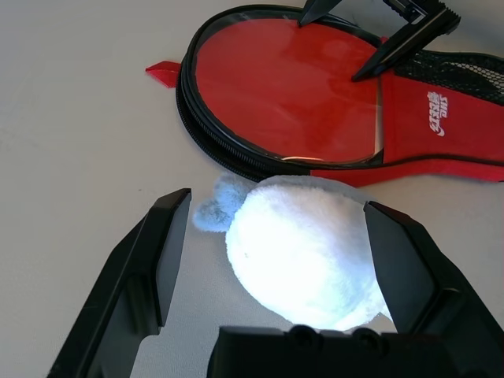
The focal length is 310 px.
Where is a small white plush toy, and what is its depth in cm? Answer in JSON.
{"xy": [294, 228], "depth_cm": 13.8}
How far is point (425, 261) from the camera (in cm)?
8.4
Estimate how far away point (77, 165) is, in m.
0.209
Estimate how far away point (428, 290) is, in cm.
8.1
